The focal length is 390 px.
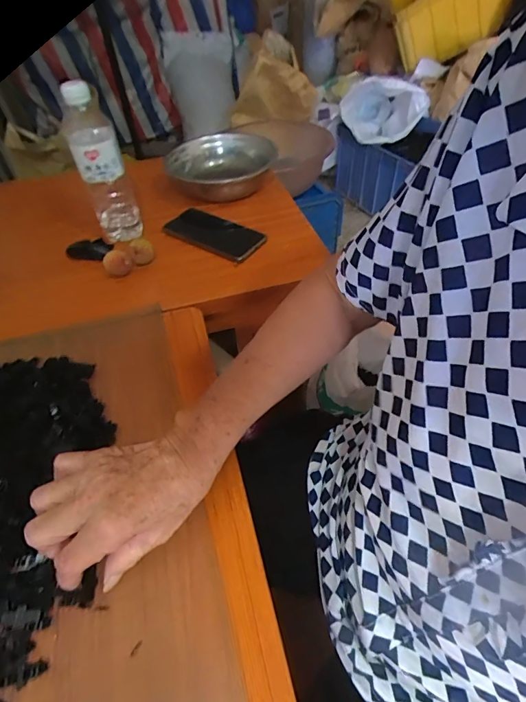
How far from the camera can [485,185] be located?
0.205 meters

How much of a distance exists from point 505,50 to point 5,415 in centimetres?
45.4

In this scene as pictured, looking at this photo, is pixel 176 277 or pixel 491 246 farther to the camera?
pixel 176 277

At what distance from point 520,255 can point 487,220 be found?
0.029m

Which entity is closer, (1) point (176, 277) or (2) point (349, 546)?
(2) point (349, 546)

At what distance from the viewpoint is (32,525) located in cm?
26.8

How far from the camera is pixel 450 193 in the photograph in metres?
0.219

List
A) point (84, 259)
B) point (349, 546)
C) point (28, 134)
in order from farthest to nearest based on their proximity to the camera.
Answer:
1. point (28, 134)
2. point (84, 259)
3. point (349, 546)

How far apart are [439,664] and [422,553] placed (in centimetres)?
8.1

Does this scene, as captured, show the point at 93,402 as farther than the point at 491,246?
Yes

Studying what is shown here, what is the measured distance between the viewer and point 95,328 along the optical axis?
48.4cm

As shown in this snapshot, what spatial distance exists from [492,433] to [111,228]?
1.899 ft

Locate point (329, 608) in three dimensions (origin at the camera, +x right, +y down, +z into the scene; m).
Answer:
(0.060, 0.231, 0.347)

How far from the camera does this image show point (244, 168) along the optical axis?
782 millimetres

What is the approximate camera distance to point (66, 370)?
42.9 cm

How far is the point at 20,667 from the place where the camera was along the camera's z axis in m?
0.270

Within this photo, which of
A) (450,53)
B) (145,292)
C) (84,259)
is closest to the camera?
(145,292)

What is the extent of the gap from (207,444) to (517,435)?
0.201 m

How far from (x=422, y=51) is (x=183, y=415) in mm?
2512

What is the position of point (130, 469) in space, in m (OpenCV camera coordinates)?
(-0.098, 0.088, 0.287)

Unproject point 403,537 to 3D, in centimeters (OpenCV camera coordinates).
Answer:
(10.0, 13.3, 27.5)

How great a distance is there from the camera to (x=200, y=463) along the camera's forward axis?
29.3 cm

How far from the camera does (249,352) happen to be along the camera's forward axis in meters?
0.341
